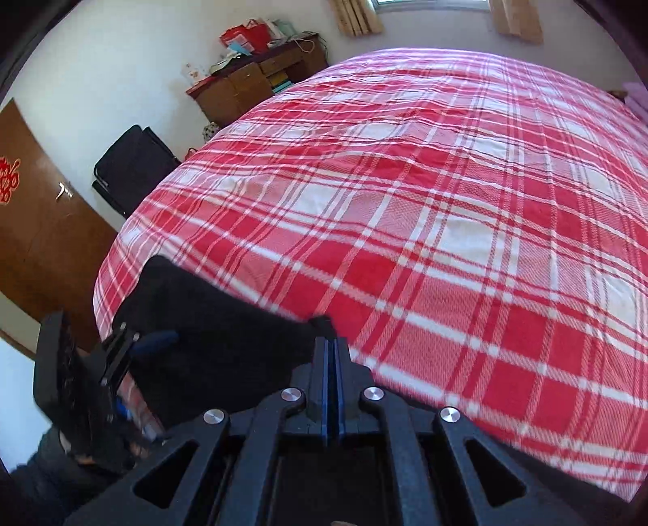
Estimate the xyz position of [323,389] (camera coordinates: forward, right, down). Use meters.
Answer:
(0.087, -0.001, 0.042)

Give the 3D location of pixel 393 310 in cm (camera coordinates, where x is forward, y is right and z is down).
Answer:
(17.0, 4.7, 2.3)

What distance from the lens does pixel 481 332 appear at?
0.14 metres

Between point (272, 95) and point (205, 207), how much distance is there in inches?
70.39

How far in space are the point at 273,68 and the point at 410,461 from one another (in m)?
2.21

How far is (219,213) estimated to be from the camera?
1.021ft

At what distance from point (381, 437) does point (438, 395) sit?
8.2 centimetres

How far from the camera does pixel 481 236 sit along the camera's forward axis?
0.17 m

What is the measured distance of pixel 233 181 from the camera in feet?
1.12

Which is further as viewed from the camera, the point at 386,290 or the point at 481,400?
the point at 386,290

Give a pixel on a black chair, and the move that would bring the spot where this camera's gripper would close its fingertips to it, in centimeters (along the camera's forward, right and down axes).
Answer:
[134,166], offset (115.3, -142.0, -86.5)

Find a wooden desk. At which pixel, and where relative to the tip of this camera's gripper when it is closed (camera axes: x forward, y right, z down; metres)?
[259, 77], offset (1.219, -0.498, -1.533)

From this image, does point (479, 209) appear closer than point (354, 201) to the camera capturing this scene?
Yes

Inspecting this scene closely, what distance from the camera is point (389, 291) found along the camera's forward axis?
178 millimetres

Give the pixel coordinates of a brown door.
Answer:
[41, 227]

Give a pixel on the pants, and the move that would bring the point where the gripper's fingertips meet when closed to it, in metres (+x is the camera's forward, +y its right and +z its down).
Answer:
(211, 324), offset (0.061, -0.098, 0.002)

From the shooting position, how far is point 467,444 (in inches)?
2.19

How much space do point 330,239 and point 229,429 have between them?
17.8 cm

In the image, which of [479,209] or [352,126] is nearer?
[479,209]

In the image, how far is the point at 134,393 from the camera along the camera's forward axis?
8.40 inches

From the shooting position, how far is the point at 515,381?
11.2cm
